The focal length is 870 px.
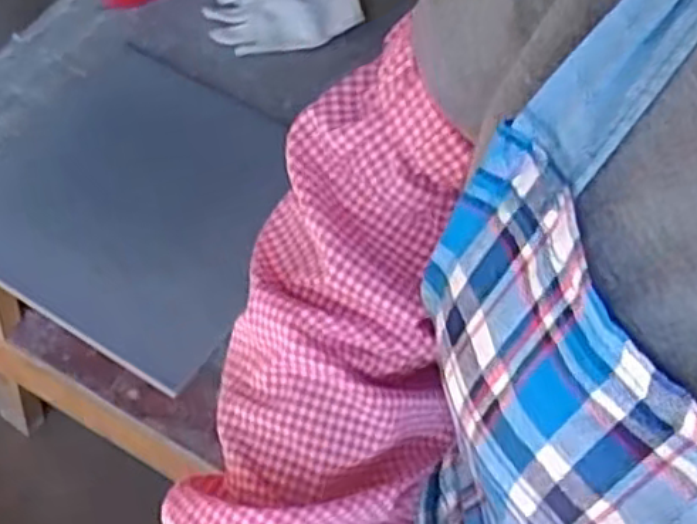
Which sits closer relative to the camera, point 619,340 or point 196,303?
point 619,340

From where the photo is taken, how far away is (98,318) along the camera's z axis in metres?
0.772

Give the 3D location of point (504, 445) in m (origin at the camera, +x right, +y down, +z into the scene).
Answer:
(0.044, 0.053, 0.252)

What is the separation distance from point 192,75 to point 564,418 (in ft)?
2.705

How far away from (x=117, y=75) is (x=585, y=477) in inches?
33.29

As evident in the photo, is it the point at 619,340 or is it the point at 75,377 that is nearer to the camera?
the point at 619,340

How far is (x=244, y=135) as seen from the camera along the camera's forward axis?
0.948 metres

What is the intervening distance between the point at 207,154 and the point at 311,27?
20.1 centimetres

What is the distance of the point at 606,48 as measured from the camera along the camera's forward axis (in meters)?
0.224

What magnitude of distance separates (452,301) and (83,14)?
865 millimetres

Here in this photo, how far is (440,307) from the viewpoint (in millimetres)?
278

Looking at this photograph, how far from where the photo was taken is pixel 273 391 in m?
0.346

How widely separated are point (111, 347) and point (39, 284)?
0.098 m

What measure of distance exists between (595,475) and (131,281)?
2.130 feet

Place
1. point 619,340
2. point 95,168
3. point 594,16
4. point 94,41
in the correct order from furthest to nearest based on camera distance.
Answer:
point 94,41 → point 95,168 → point 594,16 → point 619,340

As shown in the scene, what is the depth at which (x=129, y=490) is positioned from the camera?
1.322 m

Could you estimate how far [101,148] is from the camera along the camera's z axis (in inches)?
35.65

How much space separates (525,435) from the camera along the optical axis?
24.1 cm

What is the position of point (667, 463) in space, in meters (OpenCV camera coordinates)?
(0.075, 0.048, 0.213)

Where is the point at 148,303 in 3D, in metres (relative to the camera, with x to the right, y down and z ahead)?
(-0.187, 0.038, 0.803)

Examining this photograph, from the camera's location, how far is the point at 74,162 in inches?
35.09

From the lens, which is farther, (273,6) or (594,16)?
(273,6)

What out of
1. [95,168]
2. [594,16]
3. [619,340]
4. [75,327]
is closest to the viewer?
[619,340]
